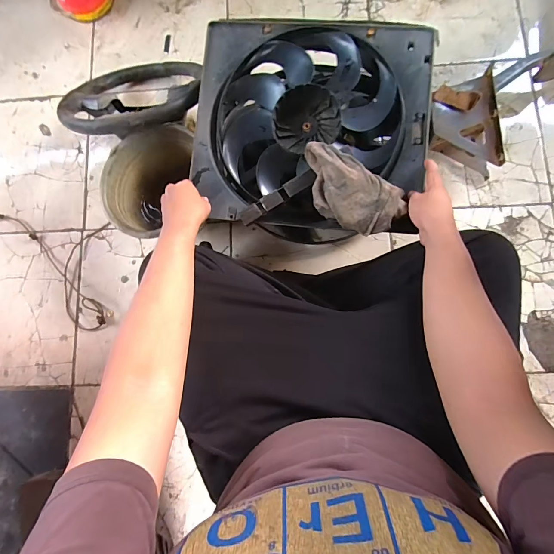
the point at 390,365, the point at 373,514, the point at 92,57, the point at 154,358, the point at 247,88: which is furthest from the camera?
the point at 92,57

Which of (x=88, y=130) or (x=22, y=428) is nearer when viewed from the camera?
(x=88, y=130)

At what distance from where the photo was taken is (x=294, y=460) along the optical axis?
13.88 inches

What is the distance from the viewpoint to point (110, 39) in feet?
2.847

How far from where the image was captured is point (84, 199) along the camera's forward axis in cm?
83.6

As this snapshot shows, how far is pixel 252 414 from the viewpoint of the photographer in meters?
0.477

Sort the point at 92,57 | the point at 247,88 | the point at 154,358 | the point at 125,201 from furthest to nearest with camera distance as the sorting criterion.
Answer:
the point at 92,57
the point at 125,201
the point at 247,88
the point at 154,358

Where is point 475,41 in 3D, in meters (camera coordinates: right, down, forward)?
(0.514, -0.609, 0.812)

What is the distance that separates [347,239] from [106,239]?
620 millimetres

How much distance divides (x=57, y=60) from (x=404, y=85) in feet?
3.003

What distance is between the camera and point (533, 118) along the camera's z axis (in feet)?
2.736

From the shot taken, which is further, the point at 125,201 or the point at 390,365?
the point at 125,201

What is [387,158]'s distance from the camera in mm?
596

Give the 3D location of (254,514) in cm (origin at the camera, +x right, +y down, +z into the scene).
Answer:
(-2.0, 21.6, 28.6)

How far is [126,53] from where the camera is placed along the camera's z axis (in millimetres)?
861

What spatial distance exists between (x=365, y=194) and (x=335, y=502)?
0.456 m

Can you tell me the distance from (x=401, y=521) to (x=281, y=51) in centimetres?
72.2

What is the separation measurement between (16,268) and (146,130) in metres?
0.514

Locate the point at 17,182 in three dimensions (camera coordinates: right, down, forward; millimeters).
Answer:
(-694, -253, 840)

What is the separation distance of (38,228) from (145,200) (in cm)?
31.5

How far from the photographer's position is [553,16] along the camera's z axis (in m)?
0.806

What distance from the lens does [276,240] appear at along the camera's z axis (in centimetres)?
79.4

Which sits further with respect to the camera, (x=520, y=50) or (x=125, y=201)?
(x=520, y=50)
